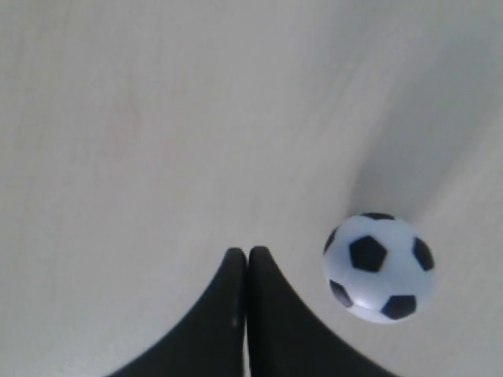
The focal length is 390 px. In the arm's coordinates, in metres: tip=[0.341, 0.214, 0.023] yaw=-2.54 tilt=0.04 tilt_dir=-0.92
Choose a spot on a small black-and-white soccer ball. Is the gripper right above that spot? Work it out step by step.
Small black-and-white soccer ball: at (380, 267)
Spot straight below the gripper: (248, 234)
Offset right in the image ≈ 0.038 m
Offset up in the image ≈ 0.006 m, ignoring height (the point only appears below the landing spot because of the viewpoint)
Image right, in the arm's axes = (cos(yaw), sin(yaw)) = (cos(-2.54), sin(-2.54)) = (-0.824, -0.566)
Image up, in the arm's axes = (-sin(yaw), cos(yaw)) = (0.566, -0.824)
Move = offset right × image right + offset up × image up = 0.038 × (-0.824, -0.566) + 0.006 × (0.566, -0.824) = (-0.028, -0.026) m
Target = tip + move = (0.341, 0.214) + (-0.028, -0.026) = (0.313, 0.188) m
Distance to move = √((-0.028)² + (-0.026)²) = 0.038 m
Lined up (within 0.02 m)? 0.038 ≥ 0.02, so no
